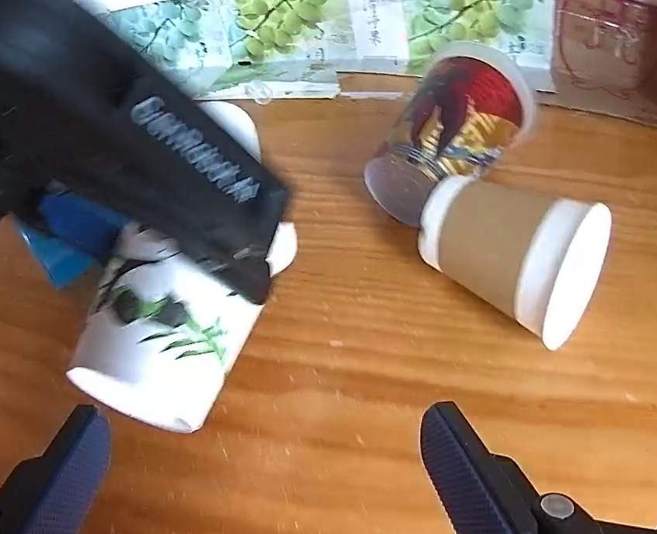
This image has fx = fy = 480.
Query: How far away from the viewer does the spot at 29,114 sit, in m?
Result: 0.059
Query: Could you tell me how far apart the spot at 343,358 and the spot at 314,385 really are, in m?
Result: 0.020
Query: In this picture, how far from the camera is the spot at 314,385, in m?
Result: 0.225
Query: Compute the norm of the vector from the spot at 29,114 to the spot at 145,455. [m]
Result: 0.189
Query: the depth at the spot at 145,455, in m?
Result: 0.204
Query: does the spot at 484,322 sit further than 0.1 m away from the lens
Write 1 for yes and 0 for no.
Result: 1
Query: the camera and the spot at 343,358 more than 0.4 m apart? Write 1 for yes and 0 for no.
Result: 0
